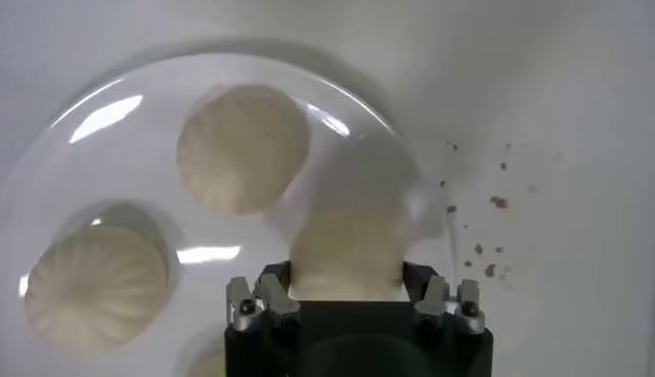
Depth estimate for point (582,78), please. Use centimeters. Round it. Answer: 31 centimeters from the camera.
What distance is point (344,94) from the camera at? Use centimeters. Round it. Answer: Depth: 26 centimeters.
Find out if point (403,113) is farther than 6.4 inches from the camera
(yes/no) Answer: yes
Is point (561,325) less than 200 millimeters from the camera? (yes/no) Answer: no
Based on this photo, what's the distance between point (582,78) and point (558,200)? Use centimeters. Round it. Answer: Close to 12 centimeters.
